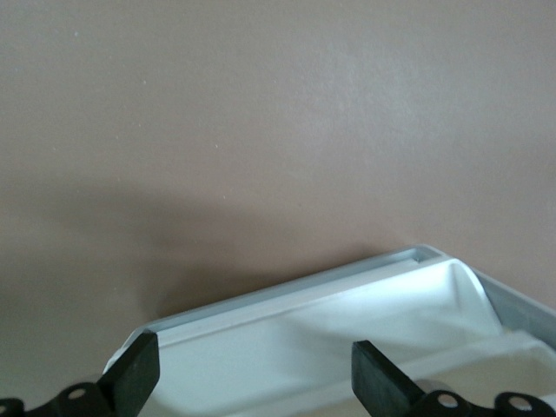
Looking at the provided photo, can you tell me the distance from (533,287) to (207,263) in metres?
0.324

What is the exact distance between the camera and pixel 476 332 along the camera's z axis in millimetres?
232

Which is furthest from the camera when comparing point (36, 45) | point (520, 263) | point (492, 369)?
point (520, 263)

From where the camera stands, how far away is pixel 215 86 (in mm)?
285

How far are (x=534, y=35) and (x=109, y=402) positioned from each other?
0.390 metres

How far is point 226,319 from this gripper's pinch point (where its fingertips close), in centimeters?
8.0

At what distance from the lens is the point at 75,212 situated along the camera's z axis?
11.88 inches

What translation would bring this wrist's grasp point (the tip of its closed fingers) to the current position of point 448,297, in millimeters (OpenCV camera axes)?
(125, -4, 65)

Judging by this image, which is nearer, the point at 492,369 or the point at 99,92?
the point at 492,369

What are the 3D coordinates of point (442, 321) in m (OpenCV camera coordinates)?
(0.112, 0.076, 0.232)

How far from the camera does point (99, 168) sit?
11.60 inches

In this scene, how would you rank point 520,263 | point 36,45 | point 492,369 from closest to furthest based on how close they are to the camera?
point 492,369, point 36,45, point 520,263

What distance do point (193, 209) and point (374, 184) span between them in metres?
0.167

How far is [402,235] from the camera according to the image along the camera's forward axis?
0.318 metres

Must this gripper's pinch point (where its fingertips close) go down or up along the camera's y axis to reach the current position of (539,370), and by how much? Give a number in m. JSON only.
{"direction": "down", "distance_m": 0.025}

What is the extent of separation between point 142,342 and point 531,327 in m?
0.214

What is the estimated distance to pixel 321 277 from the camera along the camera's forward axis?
308mm

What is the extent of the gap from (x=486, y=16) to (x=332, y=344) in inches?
11.69

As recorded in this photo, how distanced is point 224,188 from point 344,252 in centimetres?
12.7

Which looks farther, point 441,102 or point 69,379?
point 69,379

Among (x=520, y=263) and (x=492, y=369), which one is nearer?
(x=492, y=369)

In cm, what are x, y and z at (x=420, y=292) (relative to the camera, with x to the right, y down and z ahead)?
(9.5, 5.5, 22.8)

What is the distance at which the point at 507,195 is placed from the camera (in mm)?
315

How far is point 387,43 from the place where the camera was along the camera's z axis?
28.4 cm

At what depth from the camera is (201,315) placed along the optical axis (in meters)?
0.305

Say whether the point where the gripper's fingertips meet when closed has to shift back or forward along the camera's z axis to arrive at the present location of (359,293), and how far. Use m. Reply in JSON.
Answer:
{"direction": "forward", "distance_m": 0.065}

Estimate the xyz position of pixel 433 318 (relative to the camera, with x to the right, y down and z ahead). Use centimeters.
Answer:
(10.5, 7.3, 23.1)
